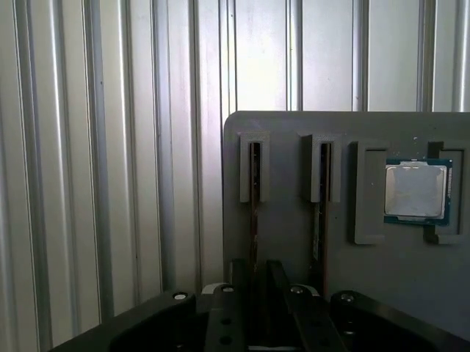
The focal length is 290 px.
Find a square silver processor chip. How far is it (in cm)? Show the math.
Pixel: (415, 183)
Edges: (415, 218), (417, 160)
Span in pixels = sqrt((417 - 415)**2 + (218 - 160)**2) = 58 px
Real span ~ 3.2 cm
Distance from the camera = focal length * real span / span in pixels = 290 * 3.2 / 58 = 16.0 cm
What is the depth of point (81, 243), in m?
0.178
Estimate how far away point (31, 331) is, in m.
0.182
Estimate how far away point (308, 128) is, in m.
0.165
